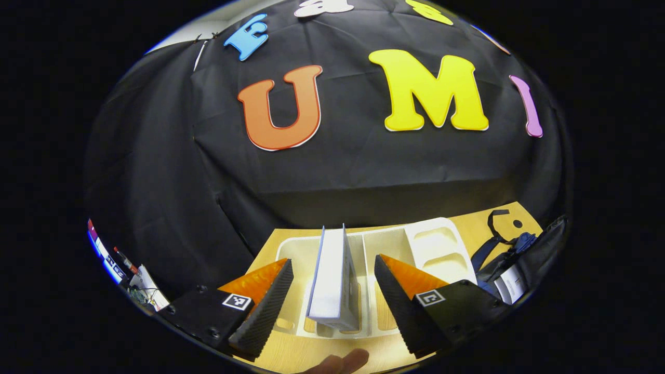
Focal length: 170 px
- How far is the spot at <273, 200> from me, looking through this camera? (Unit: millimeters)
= 576
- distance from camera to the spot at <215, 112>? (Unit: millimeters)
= 431
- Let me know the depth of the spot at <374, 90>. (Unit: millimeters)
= 354
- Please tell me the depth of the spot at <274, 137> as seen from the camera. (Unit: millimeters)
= 462
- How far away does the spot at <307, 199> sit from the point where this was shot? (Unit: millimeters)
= 540
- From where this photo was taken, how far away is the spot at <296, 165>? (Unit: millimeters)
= 494
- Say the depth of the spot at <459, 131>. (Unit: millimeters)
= 342
